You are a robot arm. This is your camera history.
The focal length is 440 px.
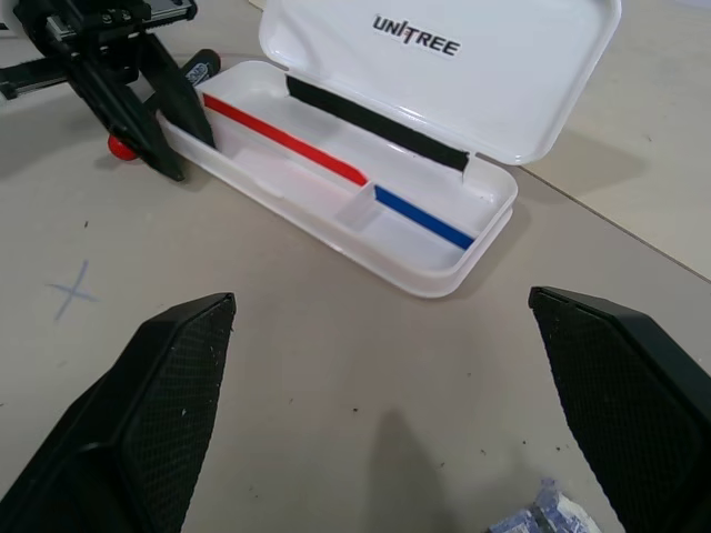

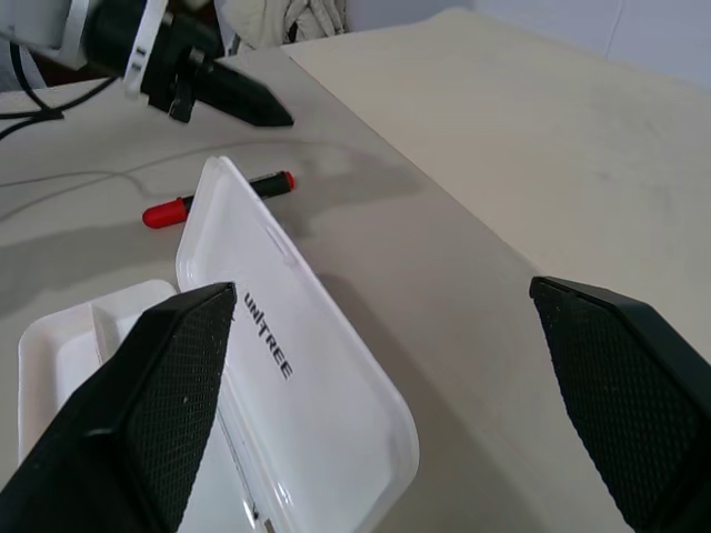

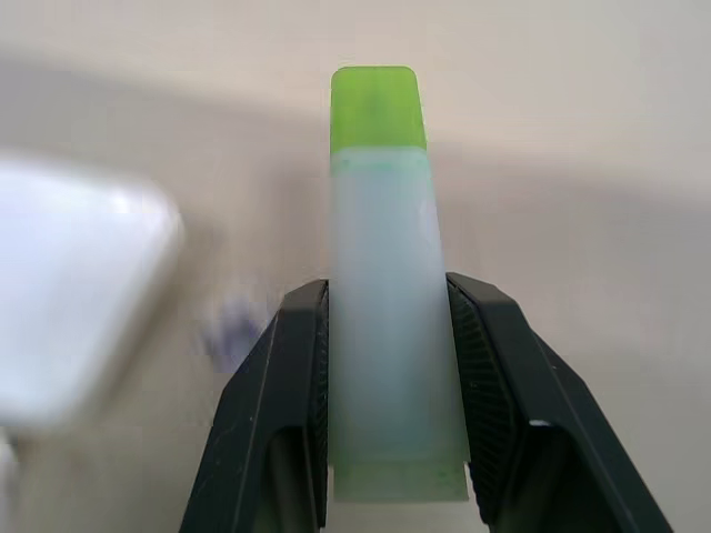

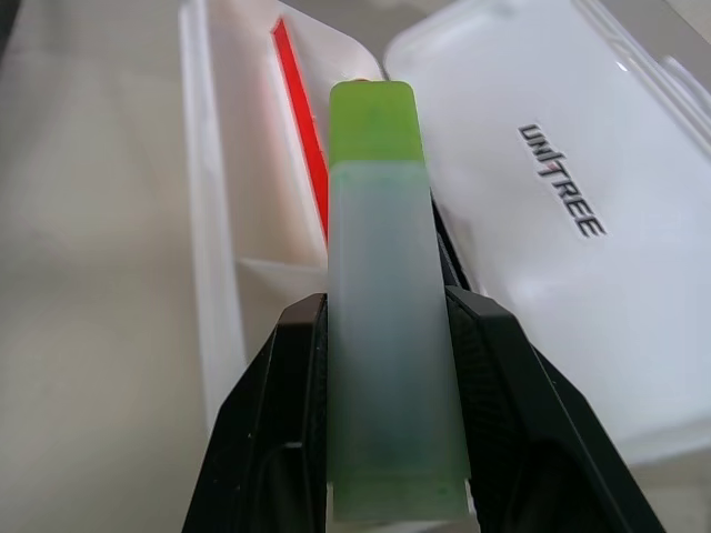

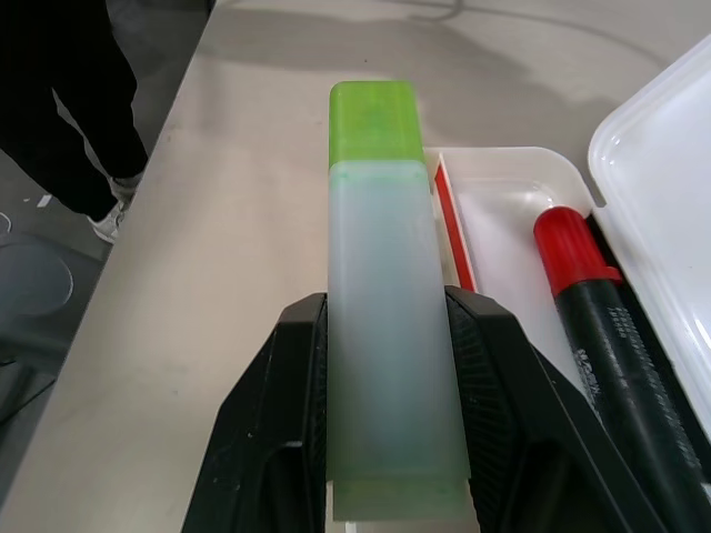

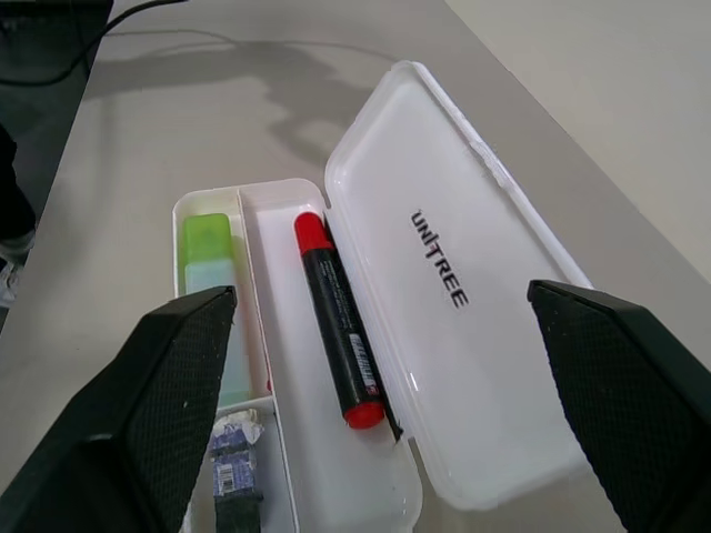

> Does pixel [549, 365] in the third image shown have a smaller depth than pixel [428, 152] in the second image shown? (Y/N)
Y
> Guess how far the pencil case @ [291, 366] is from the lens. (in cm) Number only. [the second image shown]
18.0
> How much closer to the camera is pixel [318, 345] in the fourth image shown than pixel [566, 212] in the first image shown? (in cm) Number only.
17.2
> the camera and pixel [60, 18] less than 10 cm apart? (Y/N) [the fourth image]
N
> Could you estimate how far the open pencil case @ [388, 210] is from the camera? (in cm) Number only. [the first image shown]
23.9
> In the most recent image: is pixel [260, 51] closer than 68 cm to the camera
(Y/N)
Y
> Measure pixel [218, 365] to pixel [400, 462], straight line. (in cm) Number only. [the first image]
9.0
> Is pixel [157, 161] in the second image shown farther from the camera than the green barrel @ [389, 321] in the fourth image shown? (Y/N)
Y
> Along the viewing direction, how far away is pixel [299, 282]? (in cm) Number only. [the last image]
24.2
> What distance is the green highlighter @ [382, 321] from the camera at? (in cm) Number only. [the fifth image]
8.8
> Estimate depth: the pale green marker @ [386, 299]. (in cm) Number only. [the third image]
8.4
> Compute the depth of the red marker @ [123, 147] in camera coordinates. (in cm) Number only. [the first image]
24.6
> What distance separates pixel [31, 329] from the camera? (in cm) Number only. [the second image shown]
25.8
